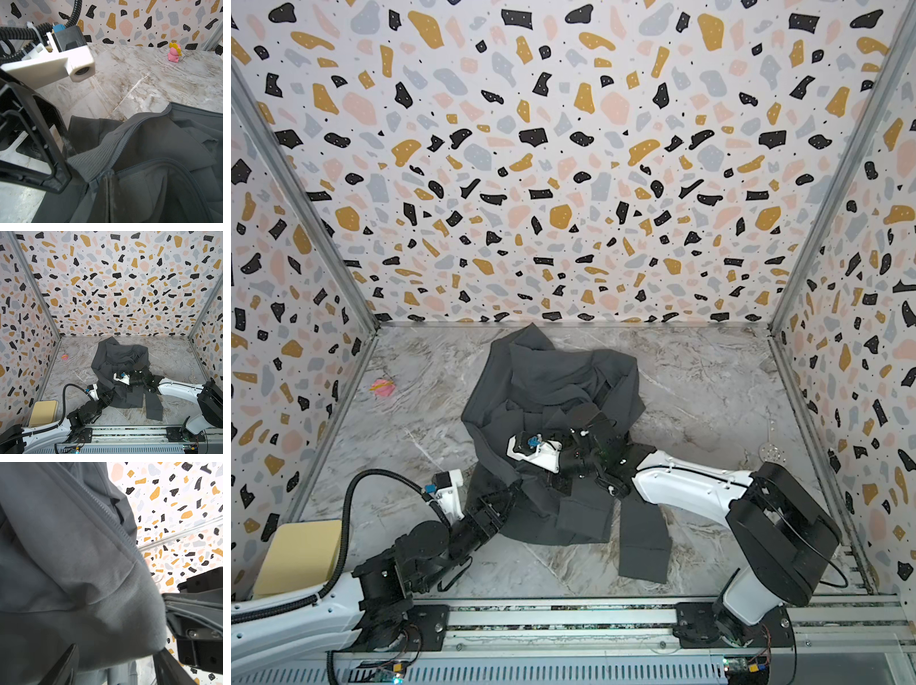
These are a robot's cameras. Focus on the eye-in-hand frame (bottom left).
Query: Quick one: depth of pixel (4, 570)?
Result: 0.11 m
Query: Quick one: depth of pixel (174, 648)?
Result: 0.65 m
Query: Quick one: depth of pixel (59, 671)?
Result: 0.06 m
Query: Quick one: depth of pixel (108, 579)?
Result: 0.09 m
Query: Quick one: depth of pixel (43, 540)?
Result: 0.09 m
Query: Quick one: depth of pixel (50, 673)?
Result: 0.06 m
